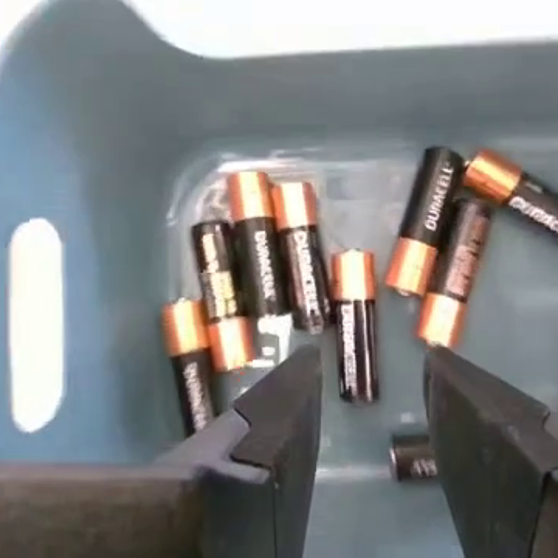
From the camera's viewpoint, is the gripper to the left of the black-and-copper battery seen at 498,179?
Yep.

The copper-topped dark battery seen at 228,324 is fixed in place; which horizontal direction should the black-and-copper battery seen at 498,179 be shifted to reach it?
Left.

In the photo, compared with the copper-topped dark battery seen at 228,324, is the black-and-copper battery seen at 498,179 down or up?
Up.

